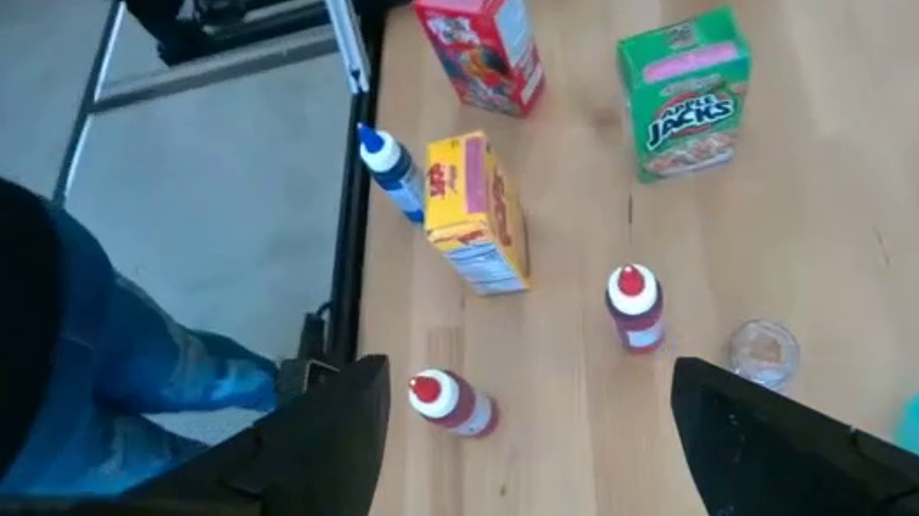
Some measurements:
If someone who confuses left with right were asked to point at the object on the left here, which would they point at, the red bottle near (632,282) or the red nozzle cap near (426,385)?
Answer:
the red bottle
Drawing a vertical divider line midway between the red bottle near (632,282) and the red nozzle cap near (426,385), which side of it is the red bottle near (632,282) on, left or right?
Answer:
right
